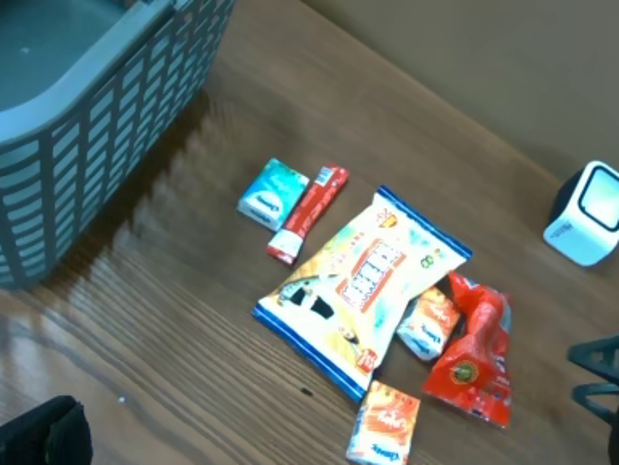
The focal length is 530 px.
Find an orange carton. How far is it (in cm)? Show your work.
Position in the image: (387, 417)
Edge pixels: (356, 420), (412, 437)
Size in the image = √((412 − 356)² + (437 − 420)²) = 59 px
Real size ≈ 5.6 cm
Distance from the camera = focal length × real size / size in the image = 530 × 5.6 / 59 = 50.3 cm
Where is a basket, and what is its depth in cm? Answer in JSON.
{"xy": [24, 54], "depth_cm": 54.7}
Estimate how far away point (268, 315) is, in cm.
52.0
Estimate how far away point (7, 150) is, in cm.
22.8
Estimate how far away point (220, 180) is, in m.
0.593
